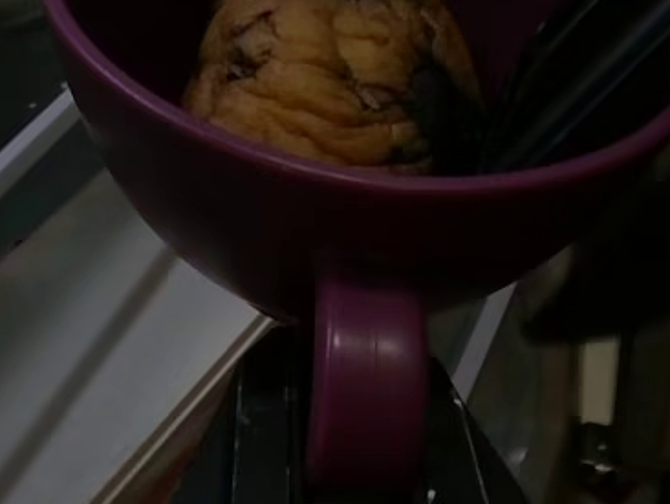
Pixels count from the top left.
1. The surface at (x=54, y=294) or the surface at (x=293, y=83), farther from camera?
That's the surface at (x=54, y=294).
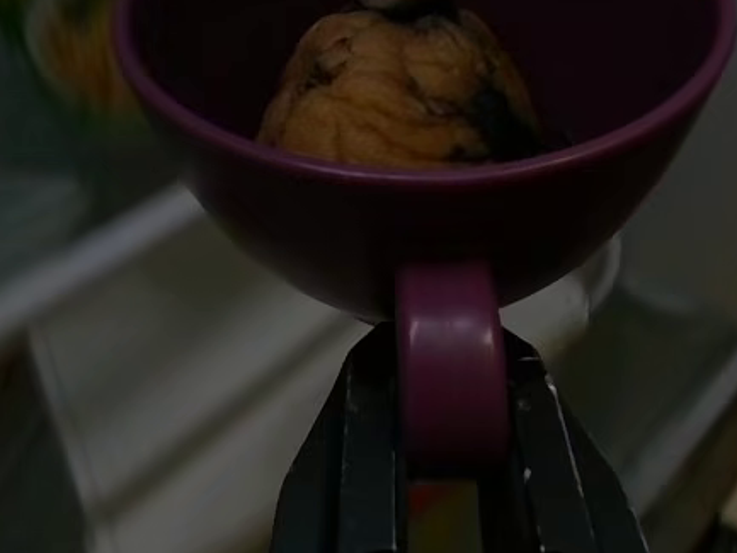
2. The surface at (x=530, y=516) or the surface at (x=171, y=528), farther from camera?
That's the surface at (x=171, y=528).
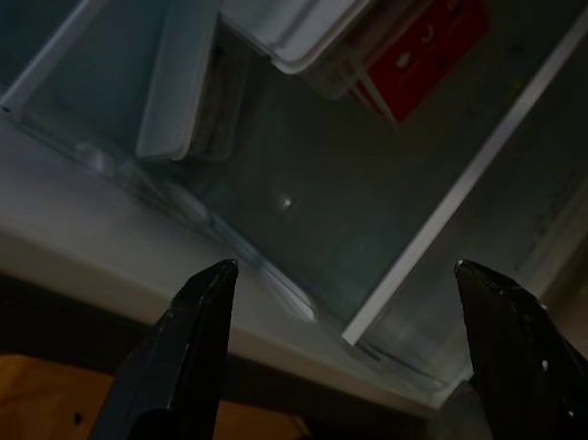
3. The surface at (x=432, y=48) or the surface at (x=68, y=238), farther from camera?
That's the surface at (x=432, y=48).
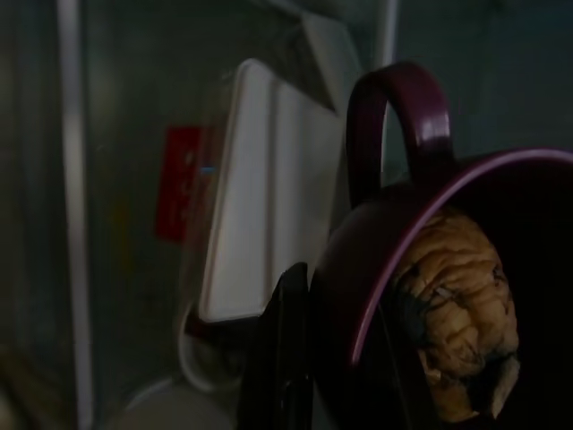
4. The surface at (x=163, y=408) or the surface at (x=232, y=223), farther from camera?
That's the surface at (x=163, y=408).
